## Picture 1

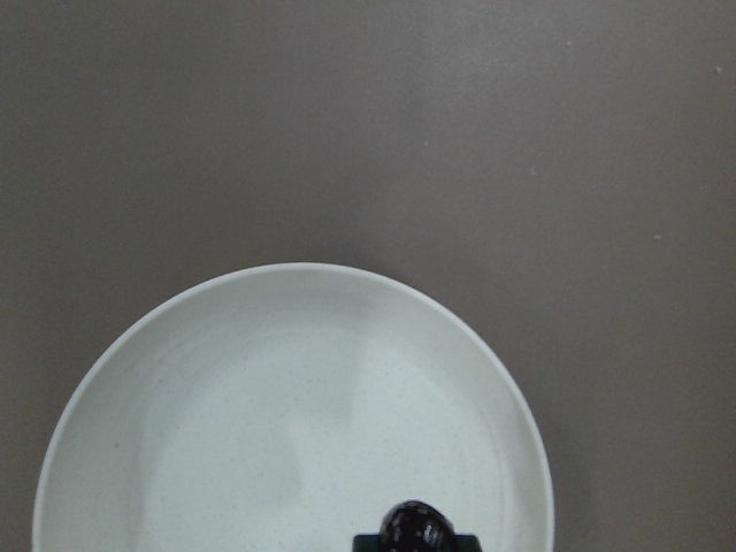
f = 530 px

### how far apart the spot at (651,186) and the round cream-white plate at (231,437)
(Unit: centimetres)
23.0 cm

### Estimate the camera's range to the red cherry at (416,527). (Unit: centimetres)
13.8 cm

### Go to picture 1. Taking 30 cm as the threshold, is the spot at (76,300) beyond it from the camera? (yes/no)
no

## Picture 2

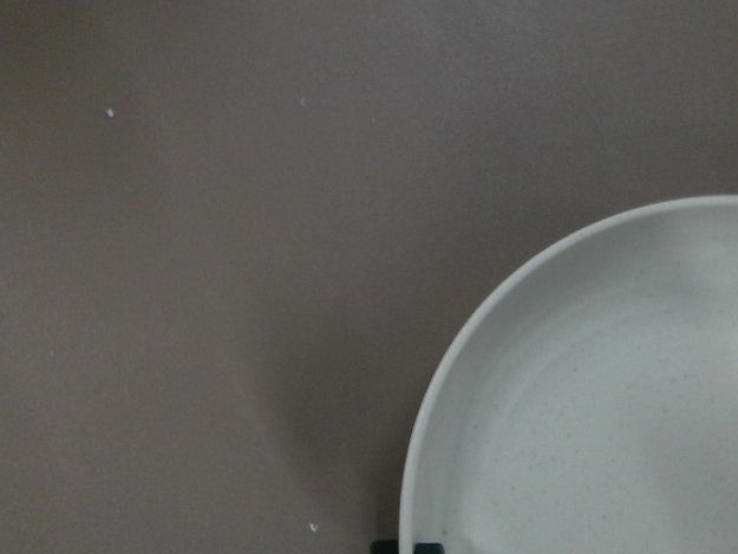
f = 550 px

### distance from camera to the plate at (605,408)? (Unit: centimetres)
18.6 cm

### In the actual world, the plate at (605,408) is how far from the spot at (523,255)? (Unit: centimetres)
5.9 cm

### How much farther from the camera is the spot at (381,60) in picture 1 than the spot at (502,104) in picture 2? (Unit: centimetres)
4.9 cm

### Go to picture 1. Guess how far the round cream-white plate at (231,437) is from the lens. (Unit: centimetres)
22.8 cm

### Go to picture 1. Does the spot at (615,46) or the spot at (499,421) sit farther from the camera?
the spot at (615,46)

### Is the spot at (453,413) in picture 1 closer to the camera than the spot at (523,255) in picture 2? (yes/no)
no

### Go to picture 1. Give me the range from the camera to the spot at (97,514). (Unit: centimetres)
21.1 cm

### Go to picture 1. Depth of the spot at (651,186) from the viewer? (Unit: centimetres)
26.0 cm

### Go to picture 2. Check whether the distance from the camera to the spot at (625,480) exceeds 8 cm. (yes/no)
yes

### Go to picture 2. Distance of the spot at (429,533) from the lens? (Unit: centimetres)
16.7 cm

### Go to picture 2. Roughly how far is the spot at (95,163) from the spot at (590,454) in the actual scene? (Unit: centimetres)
18.8 cm

